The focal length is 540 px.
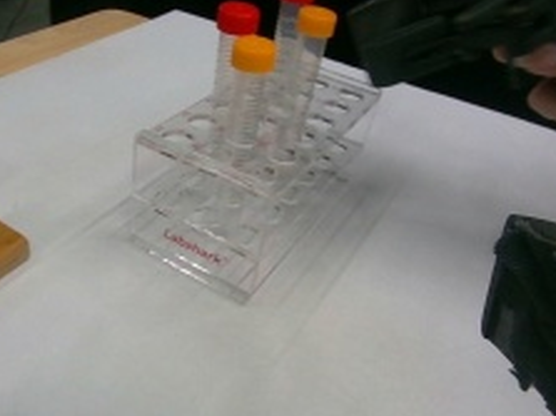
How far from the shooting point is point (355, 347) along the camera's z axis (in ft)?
0.924

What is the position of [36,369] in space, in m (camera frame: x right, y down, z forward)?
(-0.109, 0.073, 0.229)

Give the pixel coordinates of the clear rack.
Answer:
(243, 210)

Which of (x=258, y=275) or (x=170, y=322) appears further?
(x=258, y=275)

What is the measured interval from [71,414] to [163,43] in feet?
1.403

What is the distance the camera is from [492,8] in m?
0.259

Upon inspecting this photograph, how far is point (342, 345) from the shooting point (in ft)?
0.922

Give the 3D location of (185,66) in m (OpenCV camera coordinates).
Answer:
(-0.090, -0.137, 0.519)

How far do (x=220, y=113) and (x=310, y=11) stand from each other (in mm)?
77

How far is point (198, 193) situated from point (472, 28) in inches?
5.80

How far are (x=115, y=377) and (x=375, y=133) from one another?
0.318 m

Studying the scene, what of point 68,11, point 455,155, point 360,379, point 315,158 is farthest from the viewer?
point 68,11

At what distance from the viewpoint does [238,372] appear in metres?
0.254

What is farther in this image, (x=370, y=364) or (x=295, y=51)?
(x=295, y=51)

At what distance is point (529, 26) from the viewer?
10.22 inches

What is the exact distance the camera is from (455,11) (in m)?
0.315

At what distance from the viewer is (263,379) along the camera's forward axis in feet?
0.832

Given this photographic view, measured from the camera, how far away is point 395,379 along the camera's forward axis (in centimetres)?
27.1
